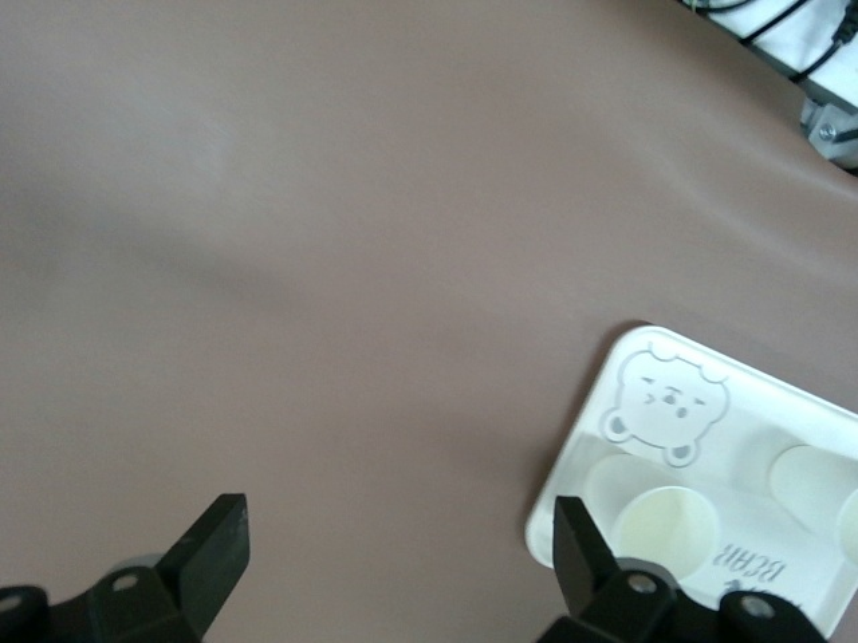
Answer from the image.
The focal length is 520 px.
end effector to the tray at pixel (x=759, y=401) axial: 27.4 centimetres
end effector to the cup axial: 20.3 centimetres
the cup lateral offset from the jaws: right by 18.0 centimetres
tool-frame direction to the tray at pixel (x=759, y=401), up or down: down
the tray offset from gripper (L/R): right by 28.8 centimetres
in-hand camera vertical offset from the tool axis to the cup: down by 10.5 centimetres
